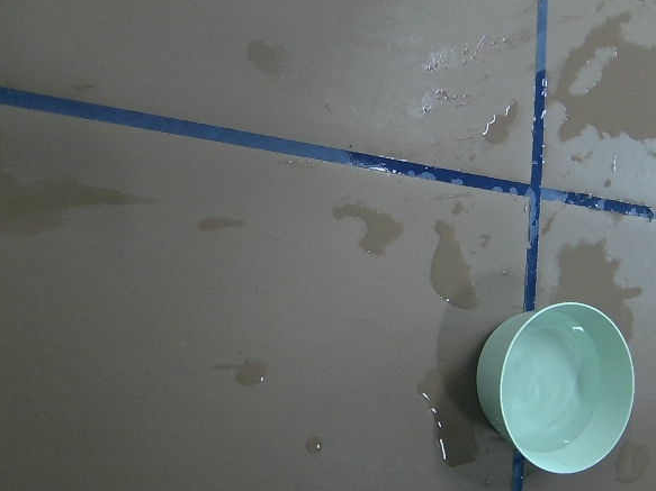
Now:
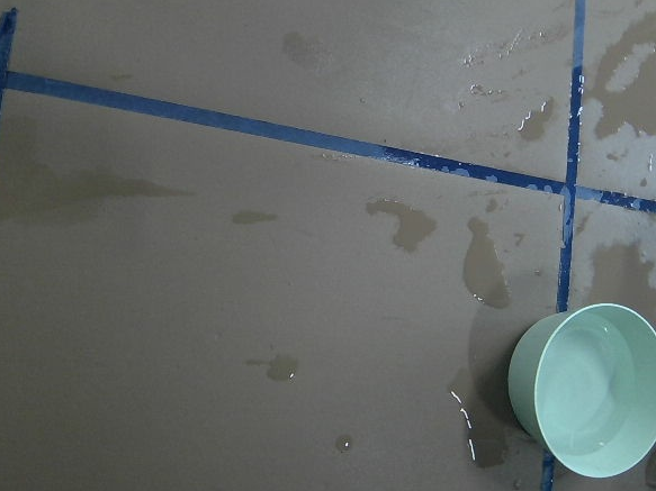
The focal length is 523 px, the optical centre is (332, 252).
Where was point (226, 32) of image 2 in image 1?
[190, 40]
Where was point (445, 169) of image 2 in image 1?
[411, 173]
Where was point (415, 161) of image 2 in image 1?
[381, 165]
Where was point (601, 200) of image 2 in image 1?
[566, 201]
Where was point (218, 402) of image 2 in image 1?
[187, 408]
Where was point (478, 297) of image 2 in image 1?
[446, 298]
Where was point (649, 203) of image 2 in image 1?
[614, 204]
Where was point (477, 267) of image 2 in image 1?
[444, 269]
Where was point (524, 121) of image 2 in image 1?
[489, 125]
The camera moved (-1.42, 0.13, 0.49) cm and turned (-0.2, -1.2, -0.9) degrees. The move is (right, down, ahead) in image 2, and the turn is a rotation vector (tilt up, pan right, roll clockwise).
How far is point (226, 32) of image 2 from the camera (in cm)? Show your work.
Same point in image 1: (190, 40)
Lens distortion: small
With the camera's turn undone = (190, 40) rotated by (0.2, 1.2, 0.9) degrees = (205, 37)
Parallax in x = 205 - 226 = -21 px
Pixels from centre = 205 - 332 = -127 px
Depth = (focal length * move right - pixels from centre * move ahead) / parallax = (523 * (-1.42) - (-127) * 0.49) / (-21) = (-742.66 - (-62.23)) / (-21) = -680.43 / (-21) = 32.4 cm
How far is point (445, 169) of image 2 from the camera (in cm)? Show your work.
Same point in image 1: (411, 173)
Lens distortion: small
With the camera's turn undone = (411, 173) rotated by (0.2, 1.2, 0.9) degrees = (424, 172)
Parallax in x = 424 - 445 = -21 px
Pixels from centre = 424 - 332 = 92 px
Depth = (focal length * move right - pixels from centre * move ahead) / parallax = (523 * (-1.42) - 92 * 0.49) / (-21) = (-742.66 - 45.08) / (-21) = -787.74 / (-21) = 37.5 cm
